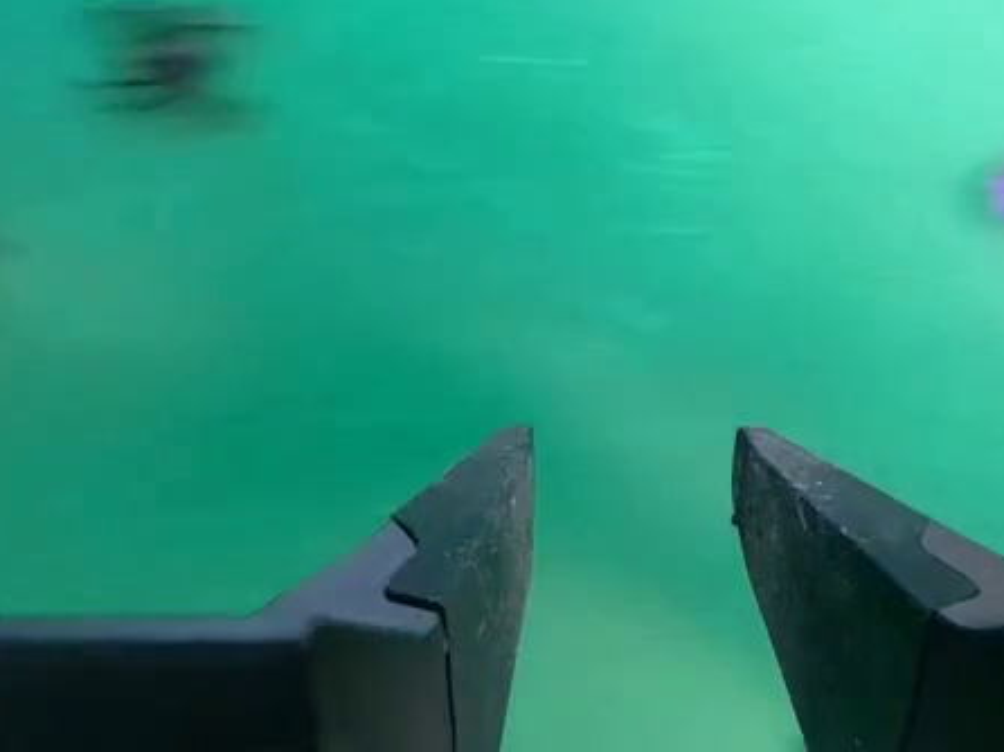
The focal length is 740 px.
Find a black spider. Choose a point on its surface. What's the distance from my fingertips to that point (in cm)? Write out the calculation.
Where the fingertips would meet: pixel (654, 470), depth ≈ 10.9 cm
Black spider: pixel (169, 34), depth ≈ 15.9 cm
Ahead = object depth − fingertip depth = 15.9 − 10.9 = 5.0 cm
Right of the fingertips ≈ -10.1 cm
Down from the fingertips ≈ -8.7 cm
Total distance = √(ahead² + right² + down²) = √(5.0² + (-10.1)² + (-8.7)²) = 14.2 cm
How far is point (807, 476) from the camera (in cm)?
8.6
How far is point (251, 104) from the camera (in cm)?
16.4
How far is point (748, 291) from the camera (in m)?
0.20
